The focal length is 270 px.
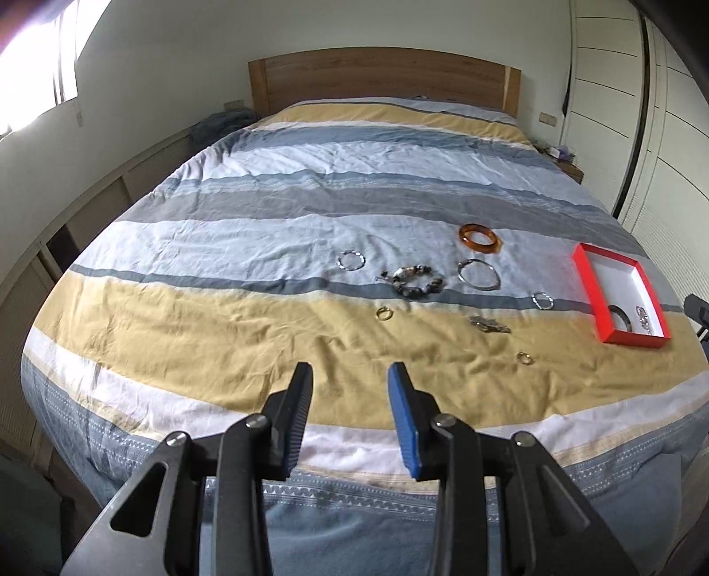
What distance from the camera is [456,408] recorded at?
0.24 meters

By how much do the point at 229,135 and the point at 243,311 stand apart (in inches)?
46.71

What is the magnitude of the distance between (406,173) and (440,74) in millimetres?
1328

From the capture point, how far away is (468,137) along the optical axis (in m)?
1.05

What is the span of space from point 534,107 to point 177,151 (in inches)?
100.26

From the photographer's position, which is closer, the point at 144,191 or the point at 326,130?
the point at 326,130

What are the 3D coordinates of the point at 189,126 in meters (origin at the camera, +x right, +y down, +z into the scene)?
(-1.137, -1.218, 1.383)

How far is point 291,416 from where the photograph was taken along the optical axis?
81 mm

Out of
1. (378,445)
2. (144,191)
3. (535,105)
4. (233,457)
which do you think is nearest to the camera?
(233,457)

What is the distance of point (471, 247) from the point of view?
435 mm

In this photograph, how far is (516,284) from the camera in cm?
37.0

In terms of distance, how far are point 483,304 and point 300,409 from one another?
329mm

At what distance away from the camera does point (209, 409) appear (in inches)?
9.73

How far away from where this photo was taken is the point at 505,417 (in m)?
0.23

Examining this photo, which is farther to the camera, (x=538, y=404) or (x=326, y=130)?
(x=326, y=130)

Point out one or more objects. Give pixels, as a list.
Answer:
- red box [590,287]
- dark beaded bracelet [414,283]
- amber bangle [480,238]
- thin silver bangle [478,274]

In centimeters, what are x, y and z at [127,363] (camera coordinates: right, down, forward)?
(-31.5, 9.1, 28.0)

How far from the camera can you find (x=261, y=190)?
0.62m
